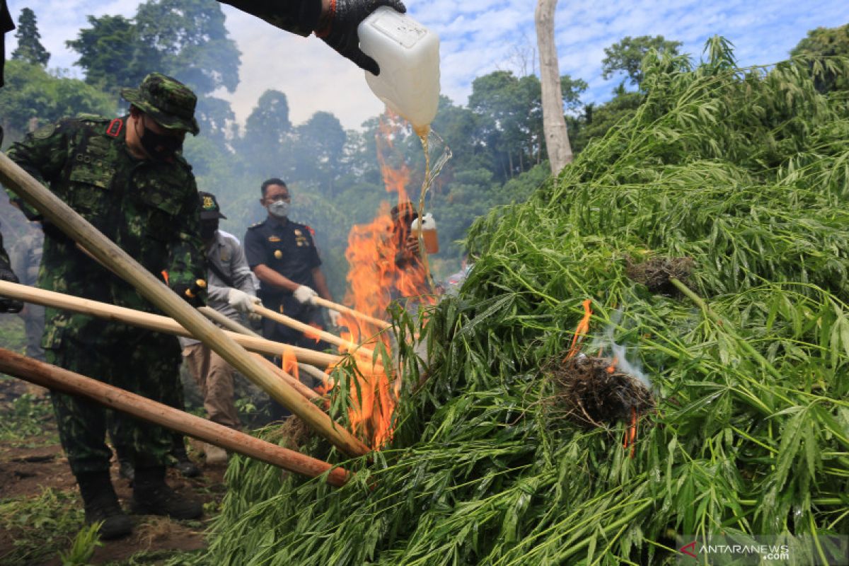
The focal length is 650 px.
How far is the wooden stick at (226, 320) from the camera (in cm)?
357.8
